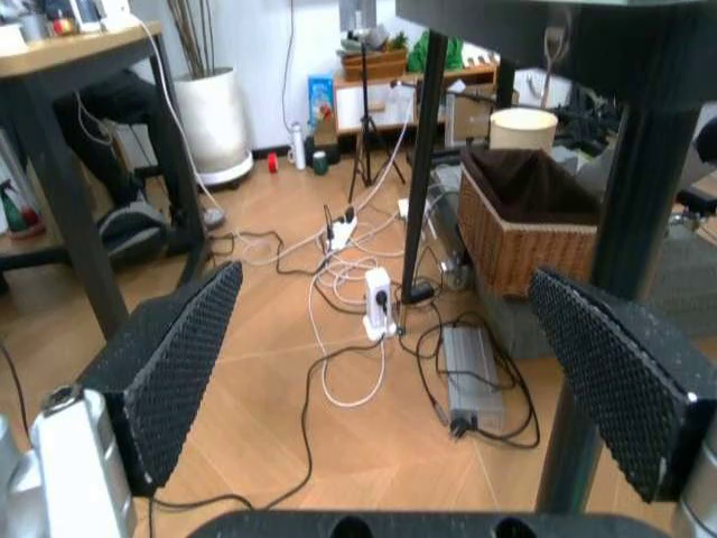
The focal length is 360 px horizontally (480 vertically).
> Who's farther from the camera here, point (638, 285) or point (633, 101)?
point (638, 285)
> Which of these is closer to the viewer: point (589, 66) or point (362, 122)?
point (589, 66)
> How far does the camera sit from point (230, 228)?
1893 millimetres
